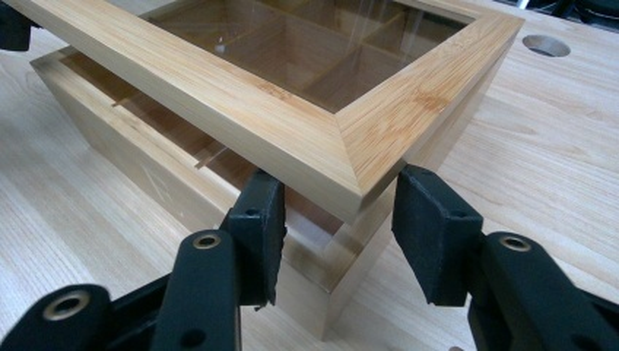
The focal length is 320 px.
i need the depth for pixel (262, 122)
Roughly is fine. 9 cm
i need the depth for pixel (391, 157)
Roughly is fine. 9 cm
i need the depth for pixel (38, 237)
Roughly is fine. 20 cm
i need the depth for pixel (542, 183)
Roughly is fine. 23 cm
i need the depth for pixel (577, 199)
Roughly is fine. 23 cm
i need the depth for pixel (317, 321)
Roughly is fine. 13 cm
